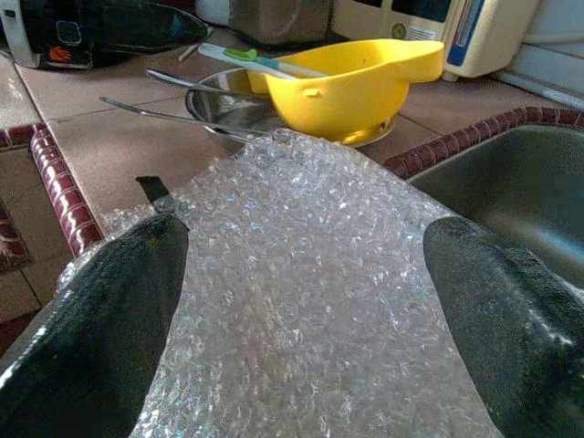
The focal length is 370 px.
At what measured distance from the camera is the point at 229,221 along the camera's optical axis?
0.176 m

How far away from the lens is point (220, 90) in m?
0.304

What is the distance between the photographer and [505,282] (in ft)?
0.216

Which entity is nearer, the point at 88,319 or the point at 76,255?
the point at 88,319

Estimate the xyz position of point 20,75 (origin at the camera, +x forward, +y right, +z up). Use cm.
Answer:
(39.1, -28.8, 14.7)

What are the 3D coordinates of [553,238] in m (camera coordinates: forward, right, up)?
(0.428, 0.319, -0.032)

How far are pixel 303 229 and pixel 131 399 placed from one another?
112mm

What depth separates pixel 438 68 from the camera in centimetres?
24.1

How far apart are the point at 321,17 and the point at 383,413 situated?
0.495 m

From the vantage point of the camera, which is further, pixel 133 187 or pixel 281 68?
pixel 281 68

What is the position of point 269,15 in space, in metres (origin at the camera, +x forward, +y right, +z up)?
(0.457, -0.023, 0.248)

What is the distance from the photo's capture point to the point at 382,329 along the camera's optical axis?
0.130 metres

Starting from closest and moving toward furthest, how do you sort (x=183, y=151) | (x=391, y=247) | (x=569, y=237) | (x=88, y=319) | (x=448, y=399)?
1. (x=88, y=319)
2. (x=448, y=399)
3. (x=391, y=247)
4. (x=183, y=151)
5. (x=569, y=237)

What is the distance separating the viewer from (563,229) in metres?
0.421

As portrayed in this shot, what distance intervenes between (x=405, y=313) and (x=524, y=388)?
0.076 m

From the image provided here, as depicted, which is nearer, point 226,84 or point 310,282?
point 310,282

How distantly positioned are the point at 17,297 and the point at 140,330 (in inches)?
14.78

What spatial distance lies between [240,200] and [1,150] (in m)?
0.228

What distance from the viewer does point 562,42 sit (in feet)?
1.449

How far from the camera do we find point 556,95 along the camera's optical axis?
40.8 centimetres

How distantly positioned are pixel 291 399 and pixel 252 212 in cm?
9.0

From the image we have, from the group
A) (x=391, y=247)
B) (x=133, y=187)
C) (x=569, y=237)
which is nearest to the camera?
(x=391, y=247)

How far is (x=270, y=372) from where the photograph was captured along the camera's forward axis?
121 mm
